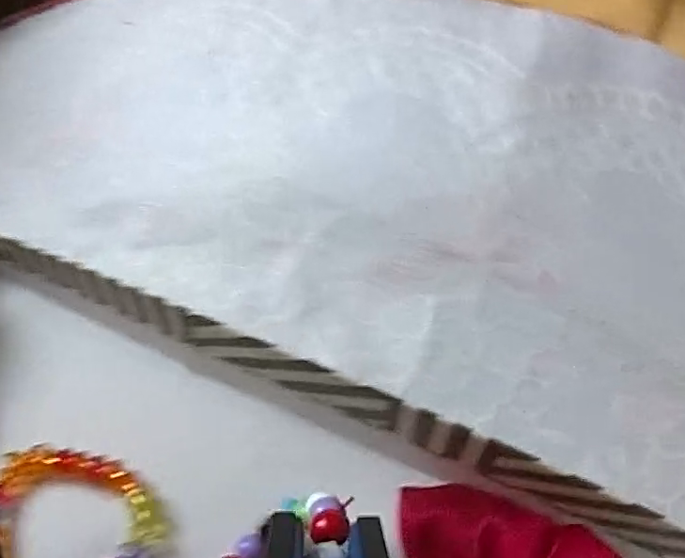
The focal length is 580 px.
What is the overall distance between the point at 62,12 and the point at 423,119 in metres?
0.267

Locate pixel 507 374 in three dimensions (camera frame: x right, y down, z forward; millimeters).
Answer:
(58, 32, 192)

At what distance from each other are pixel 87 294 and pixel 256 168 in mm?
86

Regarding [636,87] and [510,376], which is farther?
[636,87]

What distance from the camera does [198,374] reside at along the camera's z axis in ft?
0.652

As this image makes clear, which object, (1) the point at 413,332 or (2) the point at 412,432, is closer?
(2) the point at 412,432

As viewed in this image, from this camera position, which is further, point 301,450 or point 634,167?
point 634,167

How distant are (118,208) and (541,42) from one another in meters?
0.202

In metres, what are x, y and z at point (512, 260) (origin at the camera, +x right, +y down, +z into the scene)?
(0.062, -0.008, 0.204)

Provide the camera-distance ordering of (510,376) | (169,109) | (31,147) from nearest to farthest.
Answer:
1. (510,376)
2. (169,109)
3. (31,147)

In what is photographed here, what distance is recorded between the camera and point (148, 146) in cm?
25.9

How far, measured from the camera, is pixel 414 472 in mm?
174

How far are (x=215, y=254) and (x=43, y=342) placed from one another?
8.0cm

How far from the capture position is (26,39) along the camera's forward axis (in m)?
0.334

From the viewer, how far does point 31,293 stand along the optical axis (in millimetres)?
226

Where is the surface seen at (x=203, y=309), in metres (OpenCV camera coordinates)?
(-0.053, 0.011, 0.217)

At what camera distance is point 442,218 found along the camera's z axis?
0.700ft

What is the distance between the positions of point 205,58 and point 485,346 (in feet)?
0.634

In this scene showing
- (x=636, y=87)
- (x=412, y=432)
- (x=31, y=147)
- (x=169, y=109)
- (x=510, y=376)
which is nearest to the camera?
(x=412, y=432)

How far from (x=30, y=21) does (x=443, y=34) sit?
0.299 metres

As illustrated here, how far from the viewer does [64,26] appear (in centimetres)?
31.9

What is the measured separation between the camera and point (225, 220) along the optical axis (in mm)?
234

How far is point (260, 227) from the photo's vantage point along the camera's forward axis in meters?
0.229
